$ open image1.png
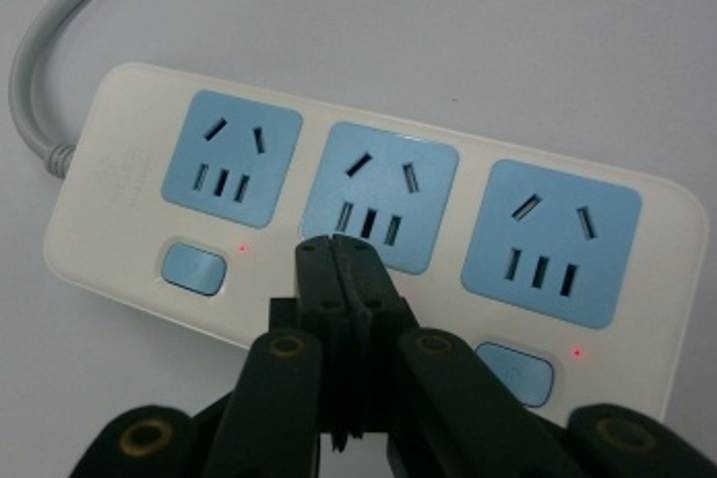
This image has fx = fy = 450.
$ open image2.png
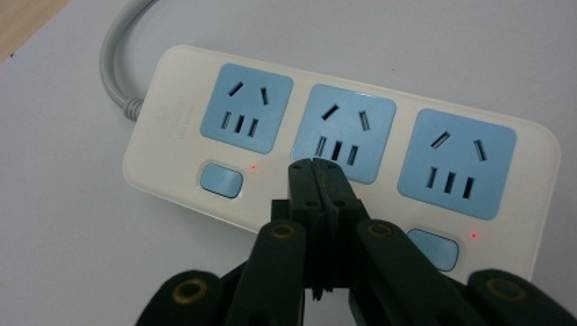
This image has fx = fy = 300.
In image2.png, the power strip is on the right.
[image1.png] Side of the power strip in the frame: right.
